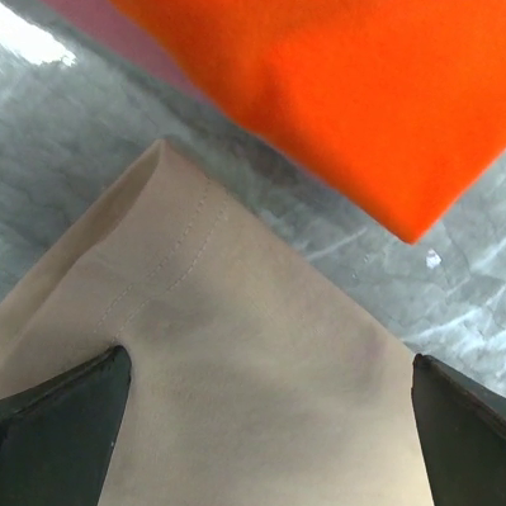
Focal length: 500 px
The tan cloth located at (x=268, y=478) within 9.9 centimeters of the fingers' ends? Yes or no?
yes
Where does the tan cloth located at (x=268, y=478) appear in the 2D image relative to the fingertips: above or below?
below
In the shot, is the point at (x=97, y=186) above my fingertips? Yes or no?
yes
